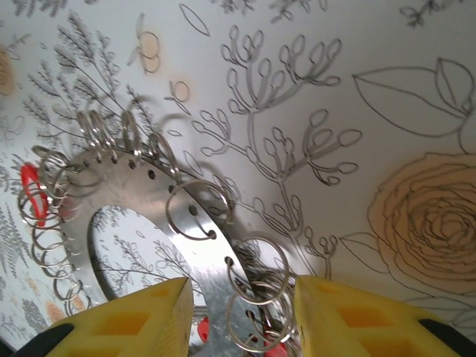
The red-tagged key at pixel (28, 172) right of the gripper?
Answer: no
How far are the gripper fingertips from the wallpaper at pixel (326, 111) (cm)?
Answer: 6.0
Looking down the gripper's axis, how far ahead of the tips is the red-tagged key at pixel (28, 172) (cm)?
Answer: 9.6
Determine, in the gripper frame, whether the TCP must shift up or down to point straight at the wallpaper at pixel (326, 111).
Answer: up
